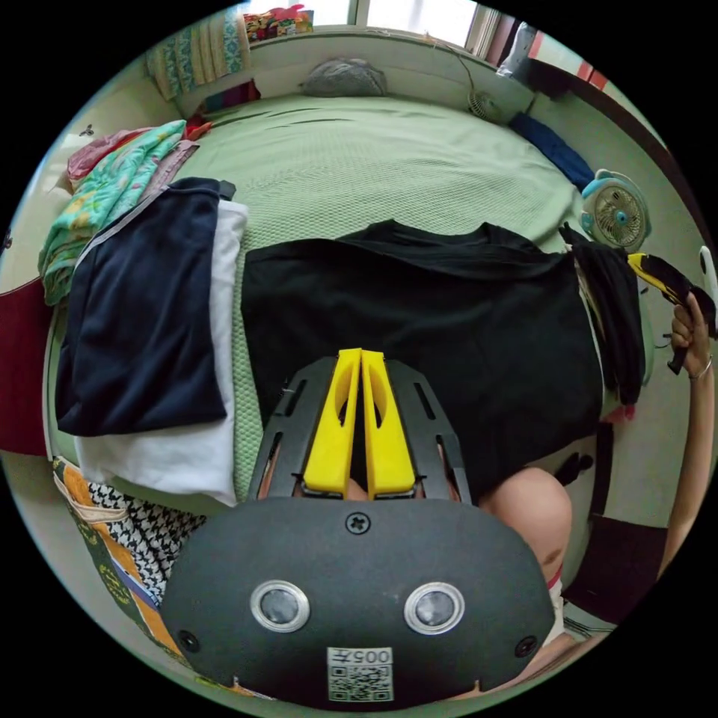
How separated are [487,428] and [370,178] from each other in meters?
0.430

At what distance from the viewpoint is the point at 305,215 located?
0.813 feet

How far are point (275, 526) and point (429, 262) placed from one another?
0.292 m

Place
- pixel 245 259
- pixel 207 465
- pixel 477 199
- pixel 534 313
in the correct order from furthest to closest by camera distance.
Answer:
pixel 477 199 → pixel 534 313 → pixel 245 259 → pixel 207 465

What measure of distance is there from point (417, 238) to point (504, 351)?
194 mm

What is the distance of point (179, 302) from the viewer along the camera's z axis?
0.536ft

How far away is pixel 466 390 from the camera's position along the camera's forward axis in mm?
229

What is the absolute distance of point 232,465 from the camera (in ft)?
0.635

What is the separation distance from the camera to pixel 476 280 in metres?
0.251

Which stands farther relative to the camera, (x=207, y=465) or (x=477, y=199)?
(x=477, y=199)

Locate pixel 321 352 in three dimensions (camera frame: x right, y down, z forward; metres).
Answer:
(-0.044, -0.011, 0.219)

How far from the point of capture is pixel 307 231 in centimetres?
24.5

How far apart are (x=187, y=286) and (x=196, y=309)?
2.9cm

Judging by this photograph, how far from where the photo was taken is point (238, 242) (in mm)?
212

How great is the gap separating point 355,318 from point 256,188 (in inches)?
12.41

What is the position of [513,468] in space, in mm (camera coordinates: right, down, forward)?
(209, 146, 223)

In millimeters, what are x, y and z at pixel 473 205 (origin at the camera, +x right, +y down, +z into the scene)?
(210, -300, 298)

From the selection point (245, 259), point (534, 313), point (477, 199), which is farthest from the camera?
point (477, 199)

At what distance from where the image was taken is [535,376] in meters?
0.237

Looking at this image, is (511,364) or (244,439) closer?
(244,439)

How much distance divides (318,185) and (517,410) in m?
0.452

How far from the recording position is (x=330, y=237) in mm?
248

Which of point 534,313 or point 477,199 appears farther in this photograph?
point 477,199
